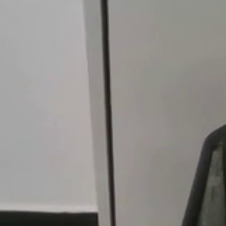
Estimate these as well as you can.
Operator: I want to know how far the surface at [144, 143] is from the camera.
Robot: I'd say 30 cm.
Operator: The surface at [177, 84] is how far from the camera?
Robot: The depth is 27 cm.
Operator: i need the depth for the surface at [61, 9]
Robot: It's 56 cm away.
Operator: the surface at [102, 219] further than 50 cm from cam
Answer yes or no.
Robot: no
